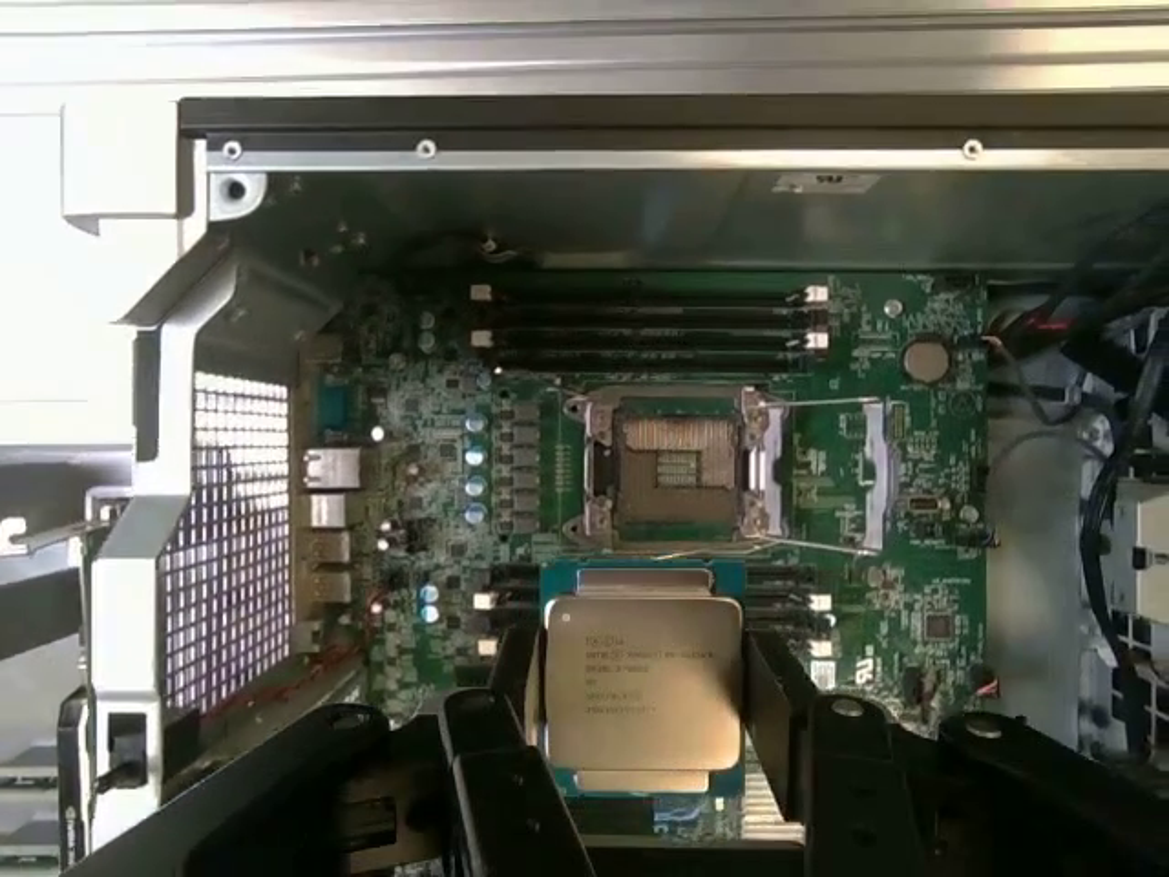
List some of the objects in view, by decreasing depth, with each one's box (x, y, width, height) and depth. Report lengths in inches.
green computer motherboard: [312, 269, 682, 464], 13.2 in
black ram slot: [490, 563, 51, 20], 13.1 in
metal cpu socket: [563, 384, 224, 170], 13.1 in
black ram slot: [486, 287, 338, 24], 13.1 in
black ram slot: [490, 351, 319, 24], 13.1 in
black ram slot: [477, 303, 352, 30], 13.1 in
black ram slot: [491, 331, 315, 23], 13.1 in
black ram slot: [747, 565, 69, 23], 13.0 in
black ram slot: [490, 579, 49, 20], 13.0 in
black ram slot: [747, 583, 62, 24], 12.9 in
black cable: [1079, 323, 90, 439], 11.1 in
metal cpu socket: [544, 596, 199, 195], 5.2 in

